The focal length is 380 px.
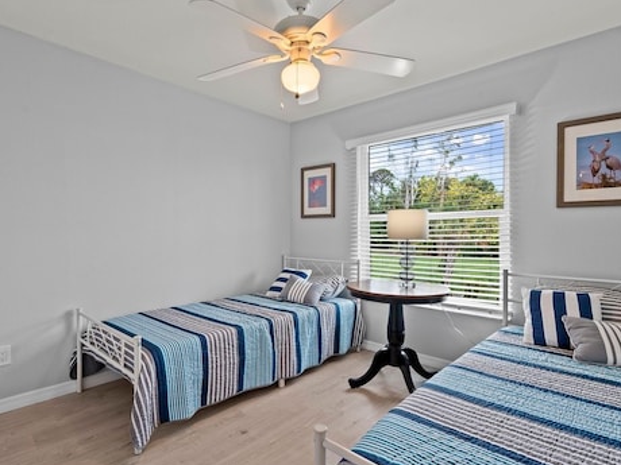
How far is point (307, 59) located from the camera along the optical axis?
82.7 inches

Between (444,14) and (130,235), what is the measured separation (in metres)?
2.73

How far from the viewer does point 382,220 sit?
146 inches

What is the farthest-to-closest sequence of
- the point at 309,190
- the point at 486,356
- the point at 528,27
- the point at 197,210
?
1. the point at 309,190
2. the point at 197,210
3. the point at 528,27
4. the point at 486,356

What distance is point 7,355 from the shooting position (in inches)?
95.2

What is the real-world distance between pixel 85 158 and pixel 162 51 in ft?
3.20

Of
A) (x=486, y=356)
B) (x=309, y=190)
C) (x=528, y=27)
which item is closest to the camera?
(x=486, y=356)

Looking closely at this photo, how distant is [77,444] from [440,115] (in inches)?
136

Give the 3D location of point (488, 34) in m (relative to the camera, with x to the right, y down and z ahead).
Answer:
(1.15, -1.29, 2.52)

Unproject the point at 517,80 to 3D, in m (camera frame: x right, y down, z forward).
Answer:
(1.53, -1.12, 2.86)

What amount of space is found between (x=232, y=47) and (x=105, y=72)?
1.08 m

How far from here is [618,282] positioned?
2.41 metres

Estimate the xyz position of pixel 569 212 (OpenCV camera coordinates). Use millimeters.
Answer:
(1756, -135, 2619)

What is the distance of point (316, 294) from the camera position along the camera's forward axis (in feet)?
11.1

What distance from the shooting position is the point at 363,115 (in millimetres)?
3772

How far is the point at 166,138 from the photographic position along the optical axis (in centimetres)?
332

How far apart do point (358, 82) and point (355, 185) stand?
3.23ft

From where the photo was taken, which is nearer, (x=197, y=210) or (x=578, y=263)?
(x=578, y=263)

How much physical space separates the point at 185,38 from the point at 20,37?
3.58 feet

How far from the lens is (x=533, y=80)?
2.78 meters

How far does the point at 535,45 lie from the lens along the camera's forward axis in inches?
105

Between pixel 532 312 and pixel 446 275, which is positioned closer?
pixel 532 312

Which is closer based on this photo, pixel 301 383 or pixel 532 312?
pixel 532 312
